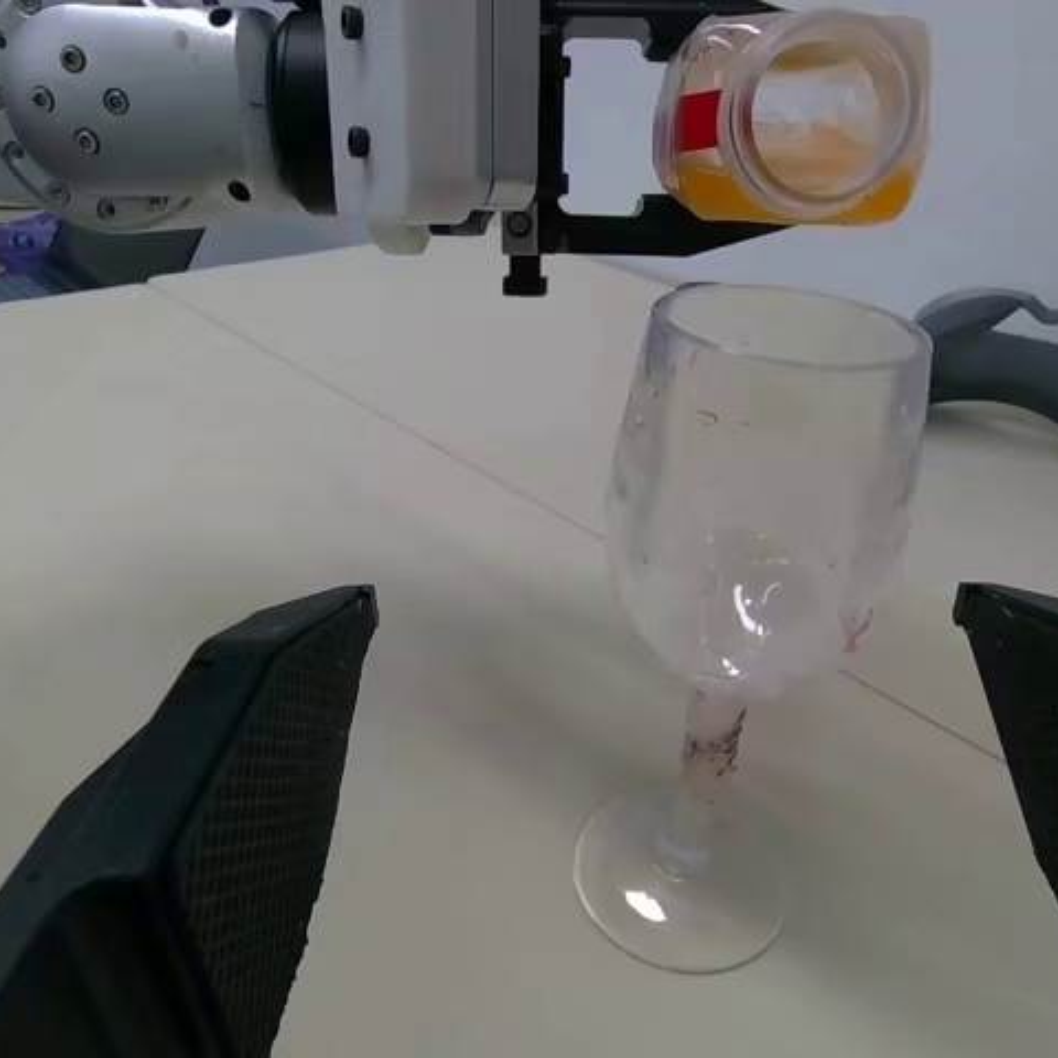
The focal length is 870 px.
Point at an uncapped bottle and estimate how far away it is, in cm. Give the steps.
Pixel: (787, 124)
Edges: (658, 112), (929, 120)
Size in the image = √((929 − 658)² + (120 − 112)²) = 271 px
Real size ≈ 5.8 cm
Distance from the camera = focal length × real size / size in the image = 870 × 5.8 / 271 = 18.6 cm
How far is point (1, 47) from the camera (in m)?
0.20
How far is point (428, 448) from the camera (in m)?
0.48
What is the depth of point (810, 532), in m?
0.18
